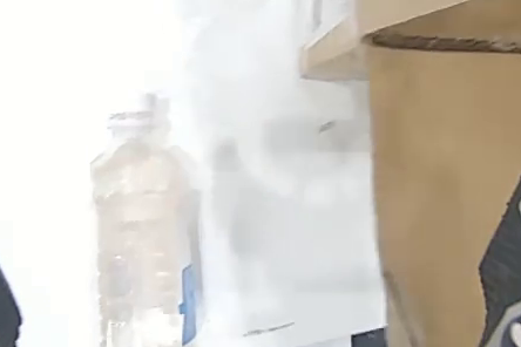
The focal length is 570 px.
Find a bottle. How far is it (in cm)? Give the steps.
Pixel: (144, 195)
Endpoints: (98, 243), (196, 241)
Size in pixels = sqrt((196 - 98)**2 + (243 - 241)**2) = 98 px
Physical size ~ 6.1 cm
Depth = focal length * physical size / size in pixels = 570 * 6.1 / 98 = 35.5 cm
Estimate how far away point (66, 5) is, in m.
0.38
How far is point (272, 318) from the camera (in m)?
0.39
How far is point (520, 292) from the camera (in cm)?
10.0
